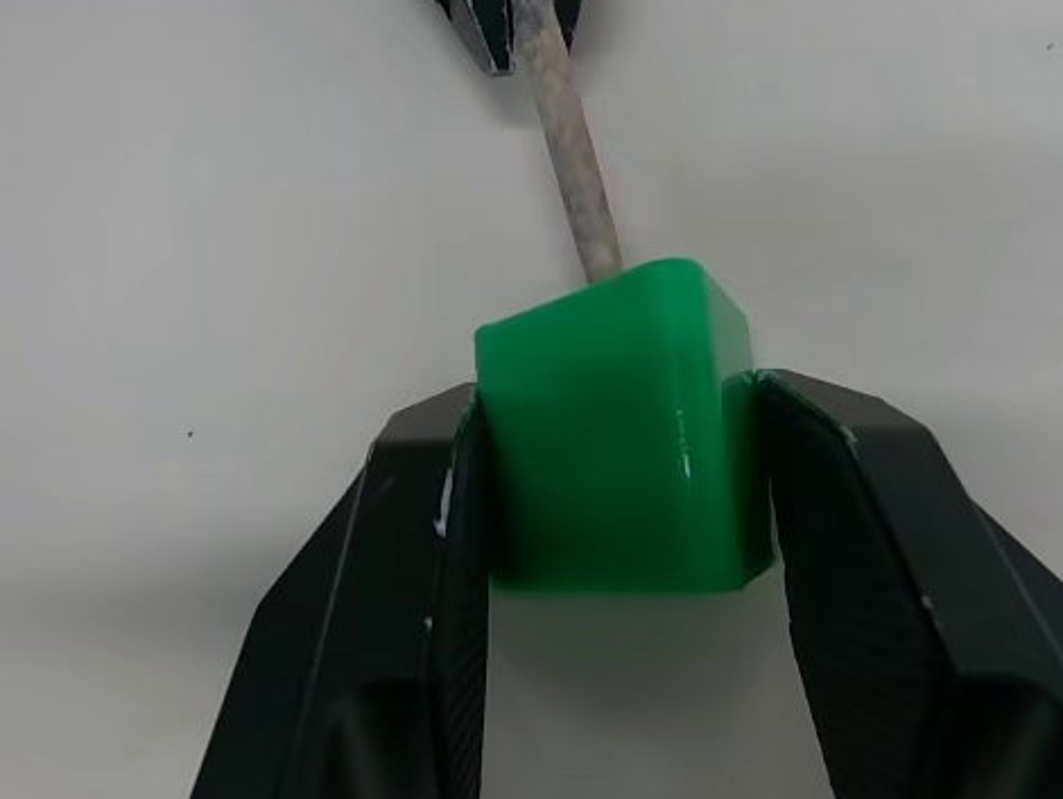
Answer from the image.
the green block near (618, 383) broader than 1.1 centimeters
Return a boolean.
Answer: true
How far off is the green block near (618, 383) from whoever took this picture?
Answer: ~81 millimeters
